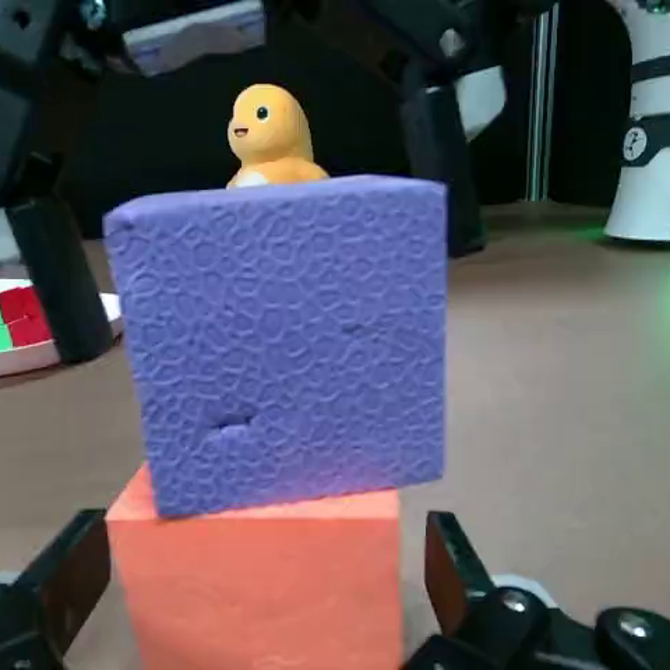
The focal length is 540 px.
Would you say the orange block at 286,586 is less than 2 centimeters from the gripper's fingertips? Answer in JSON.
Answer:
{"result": false}
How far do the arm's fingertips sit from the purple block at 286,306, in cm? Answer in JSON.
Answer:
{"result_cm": 8}
